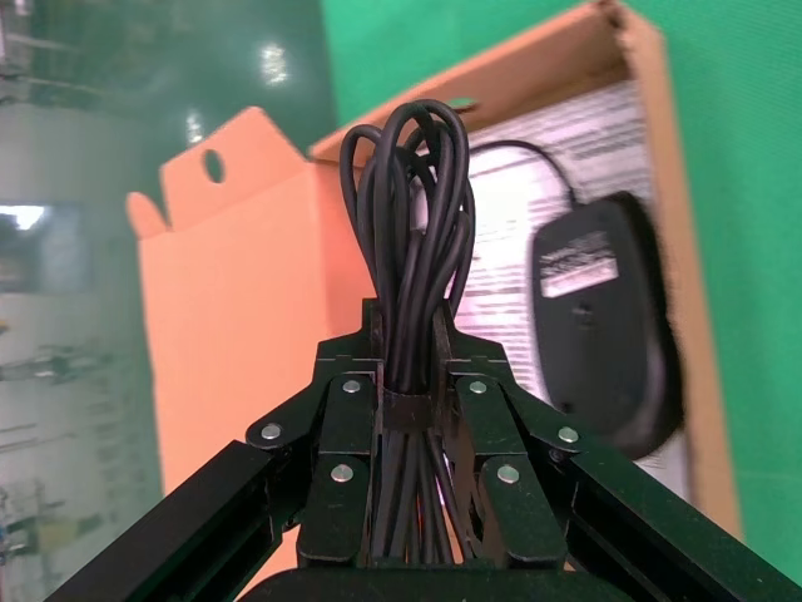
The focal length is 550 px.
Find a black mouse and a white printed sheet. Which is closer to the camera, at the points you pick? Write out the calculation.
Black mouse: at (597, 326), depth ≈ 20.6 cm
White printed sheet: at (560, 164), depth ≈ 23.4 cm
Comparison: 20.6 < 23.4
Answer: black mouse
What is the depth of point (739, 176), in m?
0.192
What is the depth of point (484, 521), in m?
0.091
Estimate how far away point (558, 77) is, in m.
0.221
